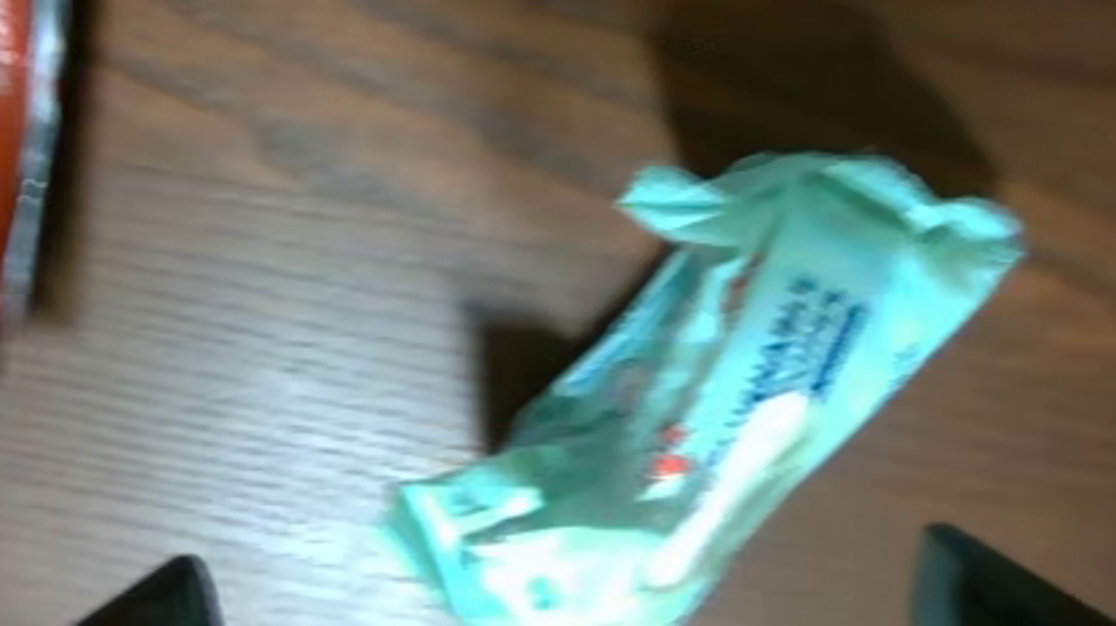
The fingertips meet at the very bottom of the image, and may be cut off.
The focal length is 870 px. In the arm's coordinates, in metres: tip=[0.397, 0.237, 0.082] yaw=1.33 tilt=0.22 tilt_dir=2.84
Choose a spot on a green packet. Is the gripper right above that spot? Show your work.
Green packet: pixel (830, 268)
Spot straight below the gripper: (536, 388)
Offset right in the picture ≈ 0.046 m
Offset up in the picture ≈ 0.031 m
Picture right, in the arm's axes = (cos(yaw), sin(yaw)) = (cos(1.33), sin(1.33)) = (0.238, 0.971)
Picture up, in the arm's axes = (-sin(yaw), cos(yaw)) = (-0.971, 0.238)
Move = offset right · picture right + offset up · picture up = 0.046 · (0.238, 0.971) + 0.031 · (-0.971, 0.238) = (-0.019, 0.052) m
Goal = tip + move = (0.397, 0.237) + (-0.019, 0.052) = (0.378, 0.289) m
Length of the move = √((-0.019)² + 0.052²) = 0.055 m
Lined up (within 0.02 m)? 0.055 ≥ 0.02, so no
